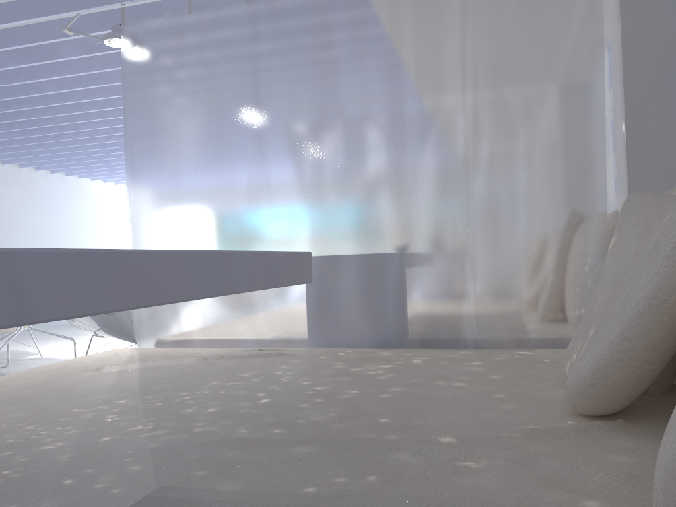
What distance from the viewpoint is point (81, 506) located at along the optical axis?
0.81 meters

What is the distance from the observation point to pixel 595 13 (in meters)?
2.09

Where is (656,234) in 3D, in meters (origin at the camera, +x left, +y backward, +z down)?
(-0.61, -1.12, -0.04)

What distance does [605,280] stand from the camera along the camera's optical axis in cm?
135

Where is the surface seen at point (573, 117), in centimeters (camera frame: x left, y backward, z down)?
(-85, -212, -49)

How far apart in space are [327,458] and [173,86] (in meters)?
2.05

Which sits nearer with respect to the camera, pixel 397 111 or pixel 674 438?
pixel 674 438

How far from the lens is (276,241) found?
2.45 m

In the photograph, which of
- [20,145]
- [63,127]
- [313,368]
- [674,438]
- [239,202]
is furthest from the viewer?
[20,145]

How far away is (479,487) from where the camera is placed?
795 millimetres

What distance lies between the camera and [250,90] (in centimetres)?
244

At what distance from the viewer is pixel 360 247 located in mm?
2322

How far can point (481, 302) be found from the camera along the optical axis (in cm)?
219

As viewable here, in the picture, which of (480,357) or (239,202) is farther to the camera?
(239,202)

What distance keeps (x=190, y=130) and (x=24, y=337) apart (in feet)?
17.3

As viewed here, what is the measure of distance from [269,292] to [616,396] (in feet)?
5.22

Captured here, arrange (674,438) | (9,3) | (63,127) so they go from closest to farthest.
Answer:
(674,438)
(9,3)
(63,127)

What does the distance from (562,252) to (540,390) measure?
34.3 inches

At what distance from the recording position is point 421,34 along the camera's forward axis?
227 cm

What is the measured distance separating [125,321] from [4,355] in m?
2.06

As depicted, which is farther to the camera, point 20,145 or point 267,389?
point 20,145

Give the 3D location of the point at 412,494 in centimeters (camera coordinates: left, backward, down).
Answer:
(-10, -79, 32)

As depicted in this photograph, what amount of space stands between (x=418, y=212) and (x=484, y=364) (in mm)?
735
